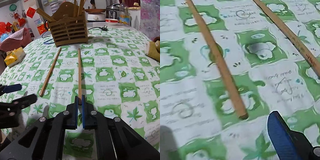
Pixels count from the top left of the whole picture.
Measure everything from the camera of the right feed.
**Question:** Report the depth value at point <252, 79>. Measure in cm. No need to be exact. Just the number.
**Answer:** 17

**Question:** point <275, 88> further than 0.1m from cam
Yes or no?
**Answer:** Yes

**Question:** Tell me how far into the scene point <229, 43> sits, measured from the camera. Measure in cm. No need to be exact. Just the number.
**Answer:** 18

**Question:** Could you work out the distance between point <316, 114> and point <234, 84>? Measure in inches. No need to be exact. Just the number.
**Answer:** 3

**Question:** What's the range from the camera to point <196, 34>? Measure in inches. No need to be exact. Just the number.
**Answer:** 7

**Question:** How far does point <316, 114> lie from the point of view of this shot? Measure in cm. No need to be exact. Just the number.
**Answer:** 16

